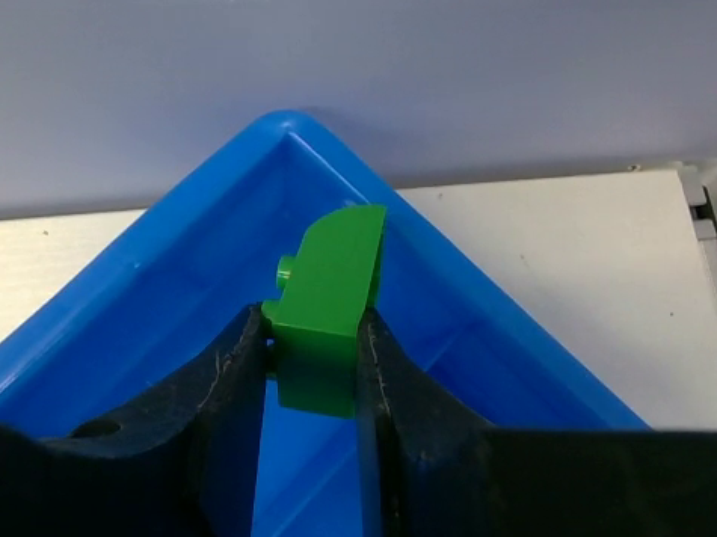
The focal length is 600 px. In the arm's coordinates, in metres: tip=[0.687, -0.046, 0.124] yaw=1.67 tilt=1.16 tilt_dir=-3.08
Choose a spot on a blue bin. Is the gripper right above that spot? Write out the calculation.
Blue bin: at (160, 291)
Where the gripper would land: (310, 321)
Error right in the picture ≈ -0.048 m
Error up in the picture ≈ 0.016 m
Picture right, in the arm's axes = (cos(yaw), sin(yaw)) = (cos(1.67), sin(1.67)) = (-0.099, 0.995)
Picture up, in the arm's axes = (-sin(yaw), cos(yaw)) = (-0.995, -0.099)
Move = error right · picture right + error up · picture up = -0.048 · (-0.099, 0.995) + 0.016 · (-0.995, -0.099) = (-0.011, -0.049) m
Target = tip + move = (0.687, -0.046) + (-0.011, -0.049) = (0.676, -0.095) m
Distance to move = √((-0.011)² + (-0.049)²) = 0.050 m
Lined up (within 0.02 m)? 0.050 ≥ 0.02, so no
